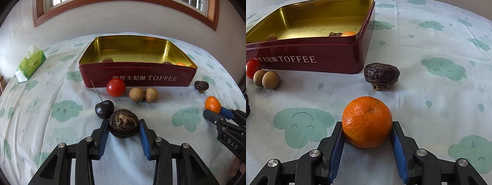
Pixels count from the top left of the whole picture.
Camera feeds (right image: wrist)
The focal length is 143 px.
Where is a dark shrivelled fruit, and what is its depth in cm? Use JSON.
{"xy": [382, 75], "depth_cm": 13.8}
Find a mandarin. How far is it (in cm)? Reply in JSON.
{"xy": [367, 121], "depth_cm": 10.0}
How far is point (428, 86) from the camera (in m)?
0.159
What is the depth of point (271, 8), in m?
0.446
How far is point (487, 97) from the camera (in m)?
0.145
